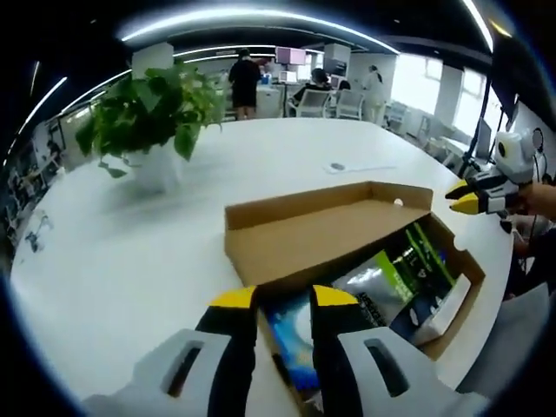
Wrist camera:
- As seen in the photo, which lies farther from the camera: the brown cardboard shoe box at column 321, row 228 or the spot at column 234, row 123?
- The more distant is the spot at column 234, row 123.
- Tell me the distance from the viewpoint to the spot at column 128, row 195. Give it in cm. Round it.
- I'd estimate 37 cm.
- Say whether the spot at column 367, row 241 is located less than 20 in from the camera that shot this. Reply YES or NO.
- YES
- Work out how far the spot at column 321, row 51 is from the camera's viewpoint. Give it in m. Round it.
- Close to 4.42 m.
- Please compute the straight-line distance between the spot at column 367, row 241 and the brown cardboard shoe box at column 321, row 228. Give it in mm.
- 79 mm or so.
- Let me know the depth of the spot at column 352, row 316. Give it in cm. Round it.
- Somewhere near 7 cm.
